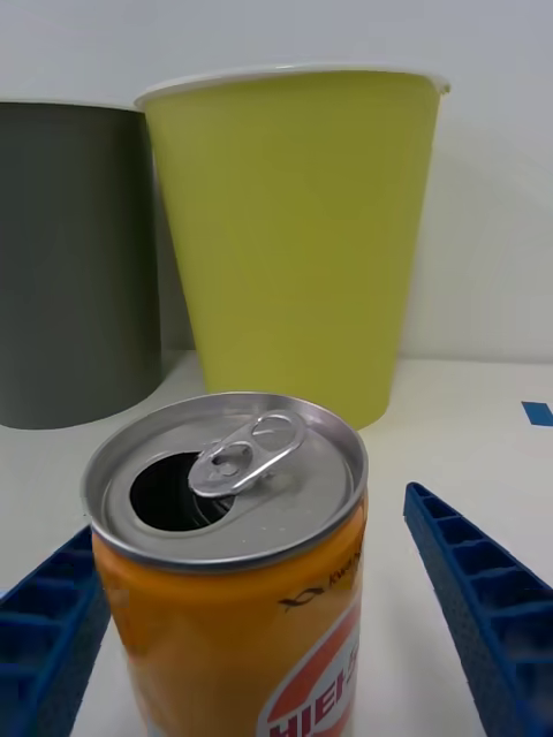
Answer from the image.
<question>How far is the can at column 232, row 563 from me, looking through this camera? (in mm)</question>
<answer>roughly 61 millimetres</answer>
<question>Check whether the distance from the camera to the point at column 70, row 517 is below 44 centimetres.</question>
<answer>yes</answer>
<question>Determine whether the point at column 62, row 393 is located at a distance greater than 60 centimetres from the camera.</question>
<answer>no</answer>
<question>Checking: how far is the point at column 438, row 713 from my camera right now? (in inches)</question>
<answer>roughly 6.3 inches</answer>
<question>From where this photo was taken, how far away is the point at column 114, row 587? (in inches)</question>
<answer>roughly 2.7 inches</answer>
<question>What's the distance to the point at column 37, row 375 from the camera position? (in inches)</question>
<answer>roughly 13.4 inches</answer>
